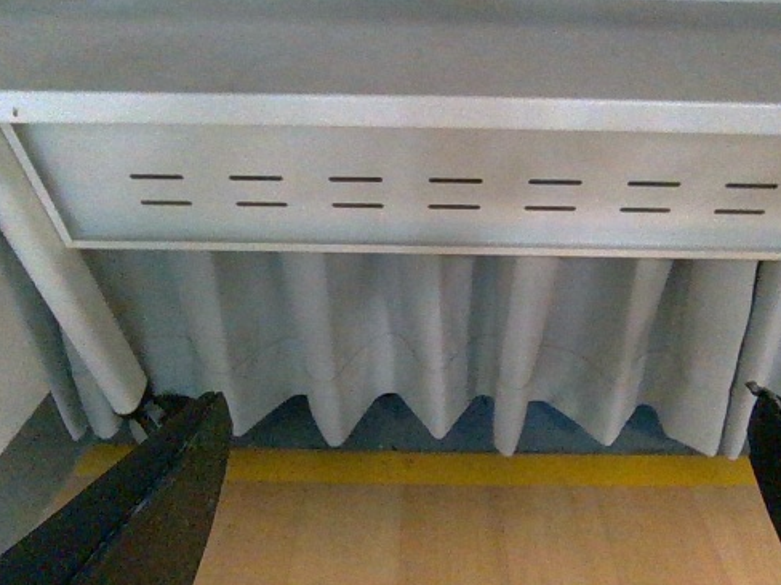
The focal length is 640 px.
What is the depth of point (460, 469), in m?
0.797
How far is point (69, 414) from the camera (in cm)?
76.8
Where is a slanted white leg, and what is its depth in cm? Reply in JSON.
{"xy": [53, 272], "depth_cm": 54.7}
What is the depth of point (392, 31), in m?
0.457
